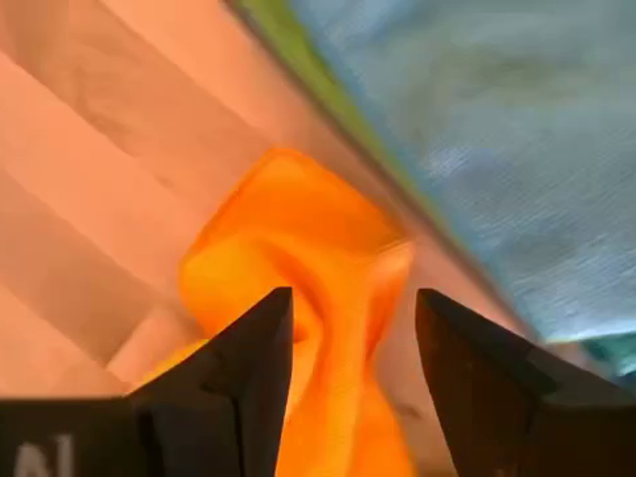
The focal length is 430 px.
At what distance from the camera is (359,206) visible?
20.2 centimetres

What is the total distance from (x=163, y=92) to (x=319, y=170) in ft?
0.279

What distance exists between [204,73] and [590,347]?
0.226 meters

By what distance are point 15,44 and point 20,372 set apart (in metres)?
0.167

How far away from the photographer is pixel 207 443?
1.87 inches

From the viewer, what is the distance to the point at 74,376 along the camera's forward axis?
0.734ft

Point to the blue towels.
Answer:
(537,146)

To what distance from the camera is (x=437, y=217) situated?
0.204 meters

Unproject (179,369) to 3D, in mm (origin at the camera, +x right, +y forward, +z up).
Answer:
(-21, 65, -20)

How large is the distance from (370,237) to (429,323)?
0.303ft

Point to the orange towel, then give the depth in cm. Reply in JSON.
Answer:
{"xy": [282, 252], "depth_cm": 19.0}

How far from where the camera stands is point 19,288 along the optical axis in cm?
22.2

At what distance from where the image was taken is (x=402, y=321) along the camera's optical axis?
210 millimetres

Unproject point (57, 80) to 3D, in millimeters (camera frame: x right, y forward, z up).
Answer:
(-128, 211, 78)

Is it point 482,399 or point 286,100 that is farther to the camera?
point 286,100

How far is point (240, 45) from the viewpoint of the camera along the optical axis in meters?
0.204

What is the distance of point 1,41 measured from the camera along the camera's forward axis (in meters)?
0.212

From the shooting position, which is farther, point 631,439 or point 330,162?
point 330,162

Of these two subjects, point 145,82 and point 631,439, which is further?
point 145,82
